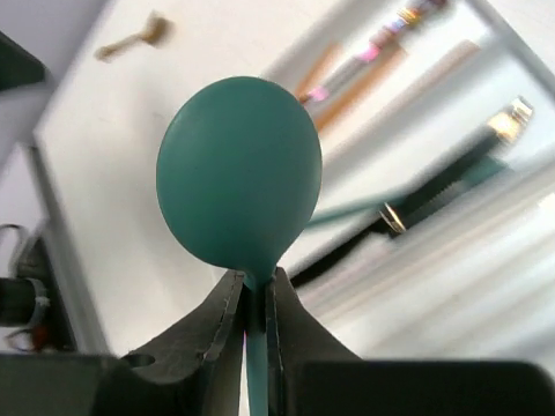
Operator: I need to know which is nearer the camera, the spot at 340,97 or the spot at 153,68. Reply in plain English.
Robot: Measured from the camera, the closer of the spot at 340,97 and the spot at 153,68 is the spot at 340,97.
Operator: What is the distance between the camera and the spot at 207,32 in mm? Reply in plain English.
Robot: The camera sees the spot at 207,32 at a depth of 495 mm.
Operator: From the camera, how far is the spot at 397,186 in mm? Reply in plain English.
Robot: The distance from the camera to the spot at 397,186 comes out to 316 mm.
